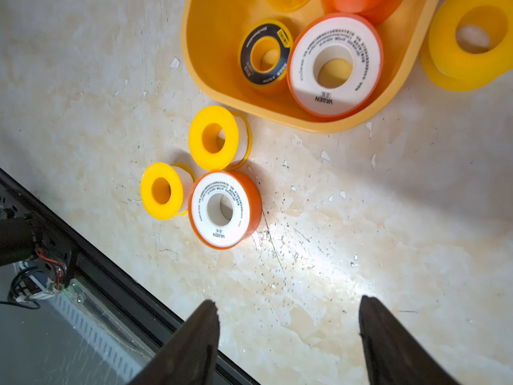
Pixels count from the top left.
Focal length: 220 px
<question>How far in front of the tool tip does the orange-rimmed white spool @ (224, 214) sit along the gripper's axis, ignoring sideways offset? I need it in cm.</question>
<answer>12.9</answer>
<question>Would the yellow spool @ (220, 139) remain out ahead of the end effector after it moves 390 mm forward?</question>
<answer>no</answer>
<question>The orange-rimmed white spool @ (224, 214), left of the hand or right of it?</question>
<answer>left</answer>
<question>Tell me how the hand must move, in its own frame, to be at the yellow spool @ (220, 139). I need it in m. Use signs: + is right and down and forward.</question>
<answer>(-0.074, -0.023, 0.163)</answer>
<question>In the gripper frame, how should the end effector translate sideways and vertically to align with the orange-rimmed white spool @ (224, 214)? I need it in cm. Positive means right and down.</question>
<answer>(-6.8, 4.0)</answer>
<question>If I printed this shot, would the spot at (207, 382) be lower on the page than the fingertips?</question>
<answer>yes</answer>
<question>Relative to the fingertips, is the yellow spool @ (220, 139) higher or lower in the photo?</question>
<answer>higher</answer>
